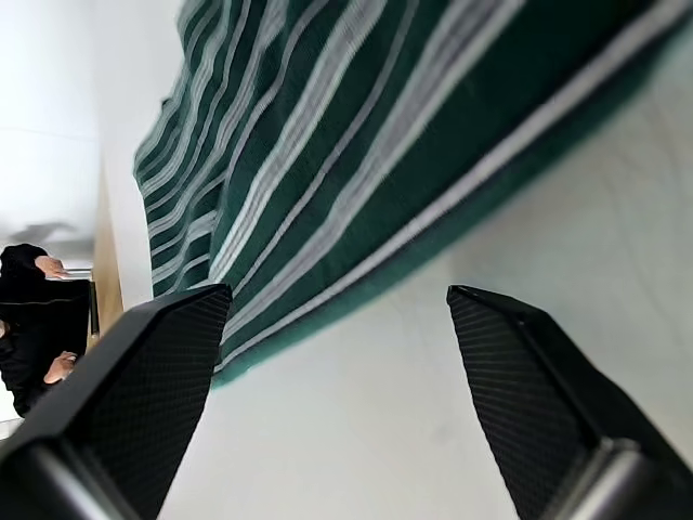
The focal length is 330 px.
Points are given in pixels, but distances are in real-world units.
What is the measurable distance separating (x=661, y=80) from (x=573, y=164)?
0.022m

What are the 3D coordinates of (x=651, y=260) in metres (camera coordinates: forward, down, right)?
(0.070, -0.004, 0.065)

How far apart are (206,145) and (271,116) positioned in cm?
8.3

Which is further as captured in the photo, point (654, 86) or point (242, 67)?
point (242, 67)

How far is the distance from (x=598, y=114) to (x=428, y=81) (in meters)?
0.046

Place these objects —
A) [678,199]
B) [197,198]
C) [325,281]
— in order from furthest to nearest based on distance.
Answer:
[197,198]
[325,281]
[678,199]

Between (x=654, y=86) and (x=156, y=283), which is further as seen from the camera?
(x=156, y=283)

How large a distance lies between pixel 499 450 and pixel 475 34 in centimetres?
10.7

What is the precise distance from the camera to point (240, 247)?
174 mm

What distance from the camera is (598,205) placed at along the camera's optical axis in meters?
0.077

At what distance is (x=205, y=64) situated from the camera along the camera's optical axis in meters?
0.210

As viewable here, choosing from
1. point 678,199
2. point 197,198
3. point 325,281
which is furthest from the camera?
point 197,198

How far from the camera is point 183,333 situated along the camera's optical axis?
0.074 meters

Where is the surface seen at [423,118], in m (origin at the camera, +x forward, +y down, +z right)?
(0.100, -0.048, 0.023)

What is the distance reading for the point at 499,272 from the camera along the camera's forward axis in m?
0.089

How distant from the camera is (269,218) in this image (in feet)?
0.499

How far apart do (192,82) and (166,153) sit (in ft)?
0.213

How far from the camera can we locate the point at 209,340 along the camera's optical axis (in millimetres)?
89

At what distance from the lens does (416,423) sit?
0.107 meters

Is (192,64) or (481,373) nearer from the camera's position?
(481,373)

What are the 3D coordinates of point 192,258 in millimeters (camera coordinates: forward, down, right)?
(229, -13, -109)

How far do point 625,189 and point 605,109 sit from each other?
0.019m

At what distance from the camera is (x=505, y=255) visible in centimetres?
8.8
